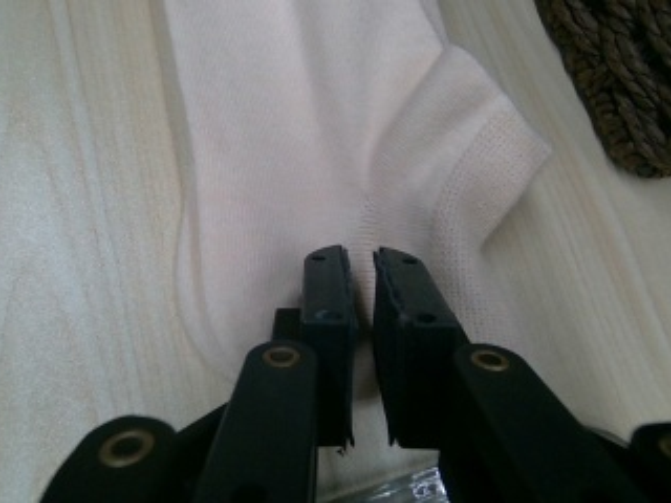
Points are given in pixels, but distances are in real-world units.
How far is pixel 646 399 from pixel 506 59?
10.9 centimetres

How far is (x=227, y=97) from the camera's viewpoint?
12.3 cm

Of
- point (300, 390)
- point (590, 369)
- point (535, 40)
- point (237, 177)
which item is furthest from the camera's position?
point (535, 40)

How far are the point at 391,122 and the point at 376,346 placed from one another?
54mm

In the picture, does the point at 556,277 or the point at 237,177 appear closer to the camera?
the point at 237,177

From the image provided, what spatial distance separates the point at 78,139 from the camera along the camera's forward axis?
4.46 inches

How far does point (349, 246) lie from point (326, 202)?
0.01 m

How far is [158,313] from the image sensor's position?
10.5 cm

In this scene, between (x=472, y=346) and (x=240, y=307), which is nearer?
(x=472, y=346)

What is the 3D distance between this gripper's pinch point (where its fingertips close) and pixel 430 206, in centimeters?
2.6

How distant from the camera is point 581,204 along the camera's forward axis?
0.14 meters

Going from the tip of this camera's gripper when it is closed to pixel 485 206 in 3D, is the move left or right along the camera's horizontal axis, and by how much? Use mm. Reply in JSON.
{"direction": "right", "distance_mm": 30}

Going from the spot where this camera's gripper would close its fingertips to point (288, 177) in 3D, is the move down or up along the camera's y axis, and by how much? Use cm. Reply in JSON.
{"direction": "up", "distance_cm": 2.3}

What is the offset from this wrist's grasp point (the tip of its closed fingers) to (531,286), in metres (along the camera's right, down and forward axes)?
(0.050, 0.003, 0.015)

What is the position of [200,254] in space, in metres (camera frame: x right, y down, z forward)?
(-0.034, 0.001, 0.111)

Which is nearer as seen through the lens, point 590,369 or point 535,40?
point 590,369

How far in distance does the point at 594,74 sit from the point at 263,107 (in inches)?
4.02

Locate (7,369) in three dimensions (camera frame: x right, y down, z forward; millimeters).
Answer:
(-71, 26, 95)

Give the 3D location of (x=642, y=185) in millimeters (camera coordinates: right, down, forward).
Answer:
(96, -21, 146)

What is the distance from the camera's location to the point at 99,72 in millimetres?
120

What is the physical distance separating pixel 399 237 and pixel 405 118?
29 millimetres

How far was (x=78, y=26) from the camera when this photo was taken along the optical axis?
123 millimetres

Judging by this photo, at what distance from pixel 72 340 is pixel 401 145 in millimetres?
87

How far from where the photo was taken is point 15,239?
0.10 metres

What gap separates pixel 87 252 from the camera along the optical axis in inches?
4.16

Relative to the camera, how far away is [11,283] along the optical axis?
0.329 feet

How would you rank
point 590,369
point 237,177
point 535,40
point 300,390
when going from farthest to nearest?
point 535,40, point 590,369, point 237,177, point 300,390
